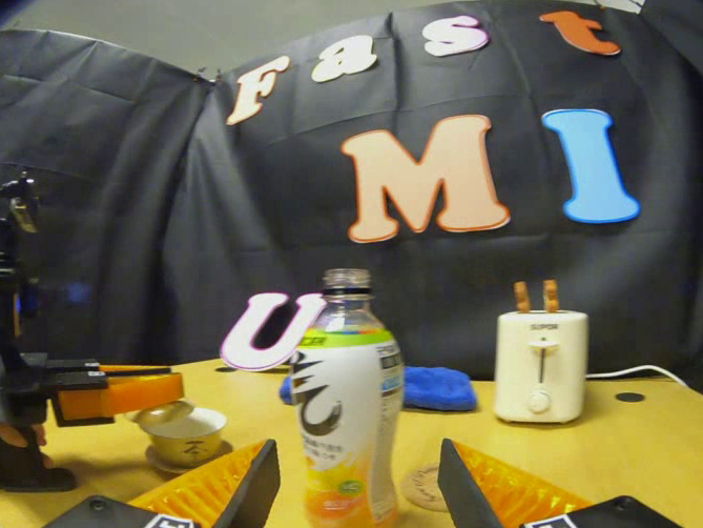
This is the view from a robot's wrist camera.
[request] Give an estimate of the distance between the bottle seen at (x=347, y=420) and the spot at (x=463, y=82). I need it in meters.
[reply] 0.964
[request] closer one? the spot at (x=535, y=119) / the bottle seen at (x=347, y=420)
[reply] bottle seen at (x=347, y=420)
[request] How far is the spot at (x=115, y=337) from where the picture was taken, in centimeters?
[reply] 86.5
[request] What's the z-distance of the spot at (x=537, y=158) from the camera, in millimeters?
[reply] 643
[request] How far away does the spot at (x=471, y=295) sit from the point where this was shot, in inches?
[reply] 27.4
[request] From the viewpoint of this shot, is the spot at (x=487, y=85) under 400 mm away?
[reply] no
